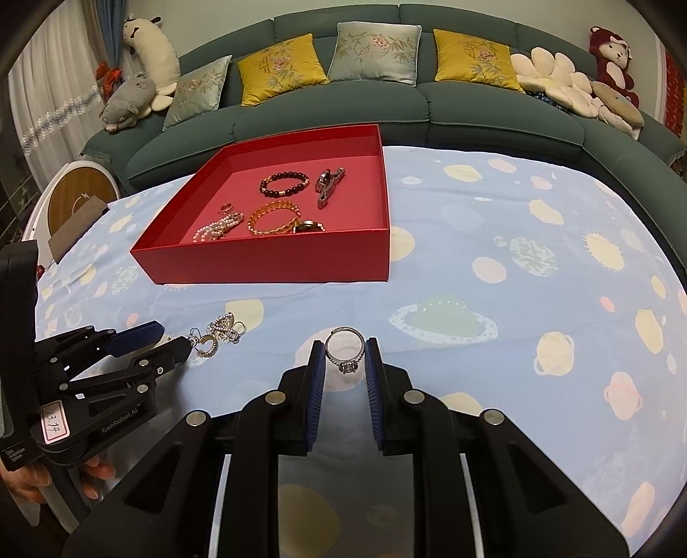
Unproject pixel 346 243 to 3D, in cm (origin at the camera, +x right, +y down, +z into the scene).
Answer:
(0.2, -2.3, 17.1)

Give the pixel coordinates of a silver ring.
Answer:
(345, 350)

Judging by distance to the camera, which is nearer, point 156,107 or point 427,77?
point 427,77

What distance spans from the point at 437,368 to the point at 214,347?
155 mm

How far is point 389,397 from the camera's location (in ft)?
0.261

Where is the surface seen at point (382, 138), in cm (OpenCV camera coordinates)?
(13.2, -47.4, 80.0)

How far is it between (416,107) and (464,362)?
85.9 centimetres

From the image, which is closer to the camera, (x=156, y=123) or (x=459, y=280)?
(x=459, y=280)

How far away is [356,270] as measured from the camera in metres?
0.189

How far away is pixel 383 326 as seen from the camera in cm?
17.2

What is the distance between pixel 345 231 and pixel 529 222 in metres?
0.204

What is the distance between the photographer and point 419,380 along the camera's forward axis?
143 millimetres

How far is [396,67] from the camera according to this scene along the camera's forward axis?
873 millimetres

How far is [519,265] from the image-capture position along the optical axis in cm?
18.9

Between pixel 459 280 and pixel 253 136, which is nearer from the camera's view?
pixel 459 280

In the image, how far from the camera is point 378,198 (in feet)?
0.892

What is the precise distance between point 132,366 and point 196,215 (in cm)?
23.3

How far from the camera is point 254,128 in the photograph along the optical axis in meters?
0.806
